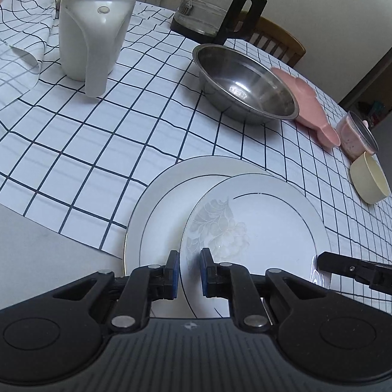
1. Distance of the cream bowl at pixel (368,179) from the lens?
Somewhere near 35.4 centimetres.
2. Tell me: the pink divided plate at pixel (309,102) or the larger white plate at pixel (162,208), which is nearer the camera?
The nearer one is the larger white plate.
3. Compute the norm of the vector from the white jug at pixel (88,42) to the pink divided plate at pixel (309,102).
Straight line: 48.8 centimetres.
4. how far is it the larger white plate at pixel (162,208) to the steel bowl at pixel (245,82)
Estimated: 31.6 centimetres.
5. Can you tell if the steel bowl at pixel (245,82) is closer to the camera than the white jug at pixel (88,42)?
No
